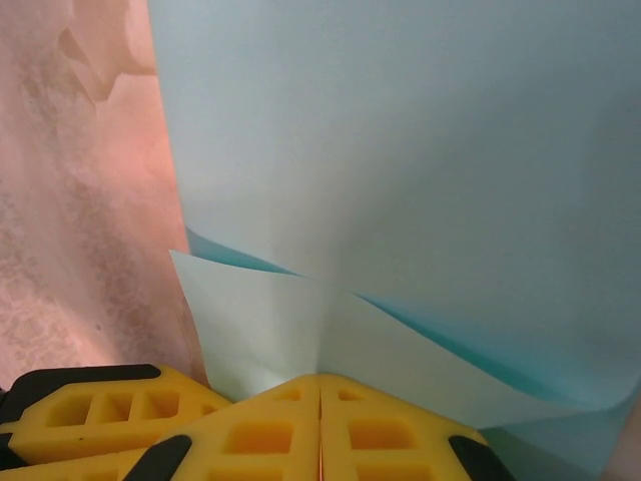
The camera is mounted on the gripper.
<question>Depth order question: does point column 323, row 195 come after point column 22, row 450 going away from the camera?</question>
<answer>no</answer>
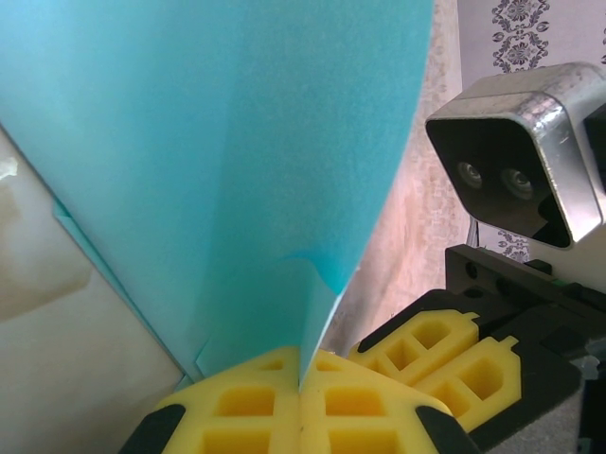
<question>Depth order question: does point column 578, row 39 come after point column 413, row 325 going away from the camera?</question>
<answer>yes</answer>
